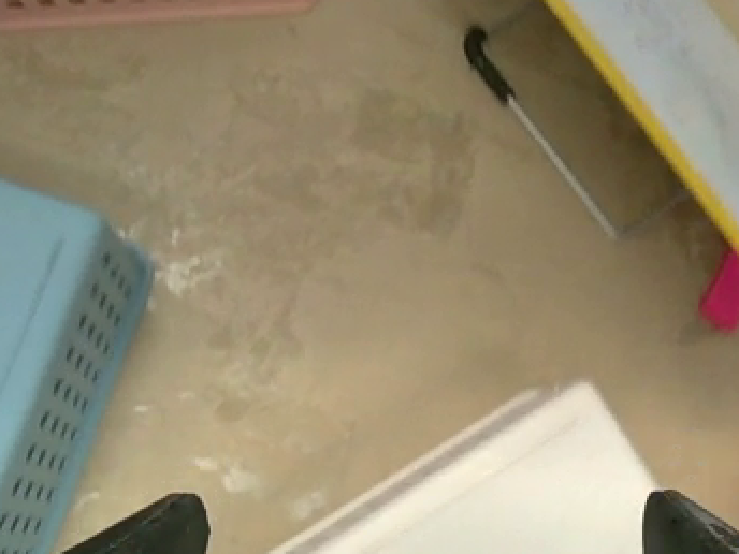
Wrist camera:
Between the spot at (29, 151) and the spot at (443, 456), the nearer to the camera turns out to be the spot at (443, 456).
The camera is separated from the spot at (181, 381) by 44 cm.
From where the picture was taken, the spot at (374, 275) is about 47 cm away.
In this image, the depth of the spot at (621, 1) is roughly 42 cm.
